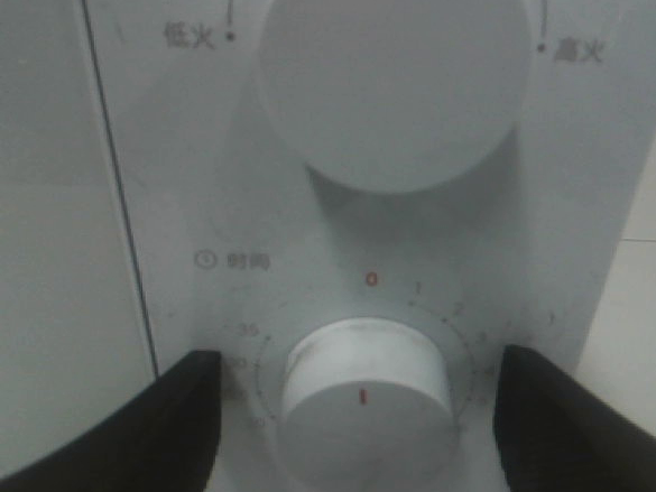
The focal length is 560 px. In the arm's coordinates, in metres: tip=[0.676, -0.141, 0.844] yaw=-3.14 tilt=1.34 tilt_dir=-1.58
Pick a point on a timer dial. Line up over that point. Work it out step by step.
Timer dial: at (366, 404)
Spot straight below the gripper: (359, 388)
Offset right in the image: about 0.000 m
Offset up in the image: about -0.012 m
Image right, in the arm's axes = (cos(yaw), sin(yaw)) = (cos(-3.14), sin(-3.14)) = (-1.000, -0.002)
Image up, in the arm's axes = (-sin(yaw), cos(yaw)) = (0.002, -1.000)
Move = offset right * image right + offset up * image up = 0.000 * (-1.000, -0.002) + (-0.012) * (0.002, -1.000) = (0.000, 0.012) m
New position = tip + move = (0.676, -0.141) + (0.000, 0.012) = (0.676, -0.129) m
Distance to move = sqrt(0.000^2 + 0.012^2) = 0.012 m
Lined up before moving (within 0.02 m)? 0.012 < 0.02, so yes
